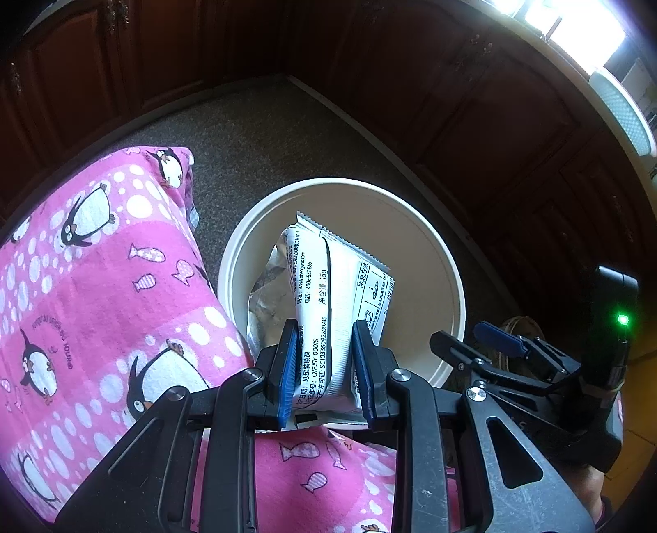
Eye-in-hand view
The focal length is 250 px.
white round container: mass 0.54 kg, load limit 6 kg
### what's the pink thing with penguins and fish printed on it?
it's a piece of pink fabric with a penguin and fish pattern.

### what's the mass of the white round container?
the white round container has a mass of 0.54 kg.

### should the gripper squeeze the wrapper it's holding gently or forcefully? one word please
gently

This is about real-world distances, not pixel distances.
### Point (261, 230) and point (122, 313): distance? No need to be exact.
Roughly 18 centimeters

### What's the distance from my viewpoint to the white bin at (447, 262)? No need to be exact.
Roughly 28 centimeters

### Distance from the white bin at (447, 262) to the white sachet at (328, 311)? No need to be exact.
Roughly 23 centimeters

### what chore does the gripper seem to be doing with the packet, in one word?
discarding

